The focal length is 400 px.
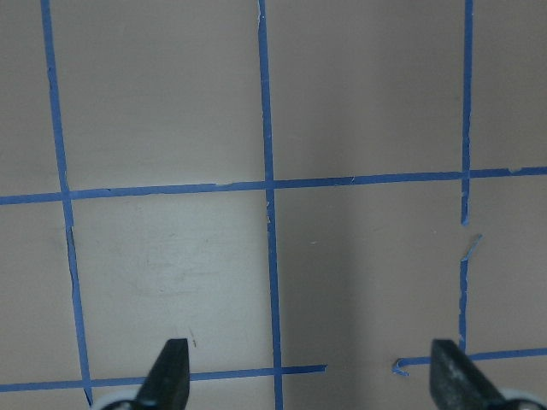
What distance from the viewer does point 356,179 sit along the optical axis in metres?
0.481

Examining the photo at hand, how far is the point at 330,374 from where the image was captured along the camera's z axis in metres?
0.513

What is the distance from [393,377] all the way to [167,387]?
1.552 feet

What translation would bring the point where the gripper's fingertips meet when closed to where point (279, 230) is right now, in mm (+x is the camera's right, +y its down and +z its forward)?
(-9, -27, 325)

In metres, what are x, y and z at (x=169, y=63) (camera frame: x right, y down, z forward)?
(-0.123, -0.161, 0.452)

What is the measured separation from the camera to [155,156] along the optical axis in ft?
1.530

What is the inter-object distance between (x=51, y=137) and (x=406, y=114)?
16.46 inches

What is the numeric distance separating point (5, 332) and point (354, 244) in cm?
44.5

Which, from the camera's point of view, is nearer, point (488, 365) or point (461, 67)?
point (461, 67)

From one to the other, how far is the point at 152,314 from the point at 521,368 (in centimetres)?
48.9

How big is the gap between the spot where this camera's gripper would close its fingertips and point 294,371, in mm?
383

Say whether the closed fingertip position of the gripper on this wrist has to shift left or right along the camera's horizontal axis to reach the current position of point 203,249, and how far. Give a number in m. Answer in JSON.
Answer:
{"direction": "left", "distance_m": 0.102}

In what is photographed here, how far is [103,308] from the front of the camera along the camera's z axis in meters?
0.488

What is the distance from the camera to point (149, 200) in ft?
1.552

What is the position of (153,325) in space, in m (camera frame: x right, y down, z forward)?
(-0.155, 0.152, 0.494)

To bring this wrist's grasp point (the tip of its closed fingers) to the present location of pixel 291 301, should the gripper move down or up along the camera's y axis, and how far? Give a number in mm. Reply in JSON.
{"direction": "down", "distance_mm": 63}

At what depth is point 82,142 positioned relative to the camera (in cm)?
46.0

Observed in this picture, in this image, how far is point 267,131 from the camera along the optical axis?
1.539 ft

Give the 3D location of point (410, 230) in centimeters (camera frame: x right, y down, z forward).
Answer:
(16.6, 3.2, 49.3)

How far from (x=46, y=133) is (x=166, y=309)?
25.2cm

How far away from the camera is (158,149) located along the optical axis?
46.5 cm

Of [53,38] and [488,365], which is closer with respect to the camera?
[53,38]

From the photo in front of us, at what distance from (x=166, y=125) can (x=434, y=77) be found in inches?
12.69

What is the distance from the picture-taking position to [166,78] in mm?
454
